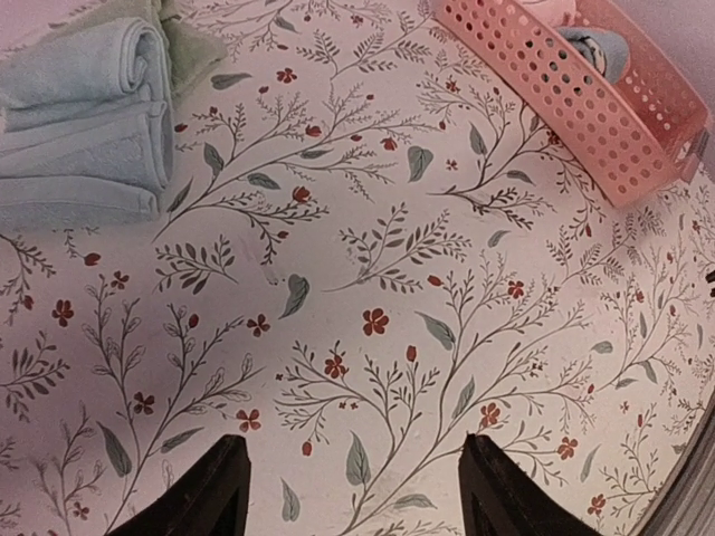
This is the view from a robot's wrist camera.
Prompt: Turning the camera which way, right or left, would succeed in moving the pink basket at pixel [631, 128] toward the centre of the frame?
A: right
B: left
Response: A

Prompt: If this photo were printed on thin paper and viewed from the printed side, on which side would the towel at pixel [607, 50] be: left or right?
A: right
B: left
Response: A

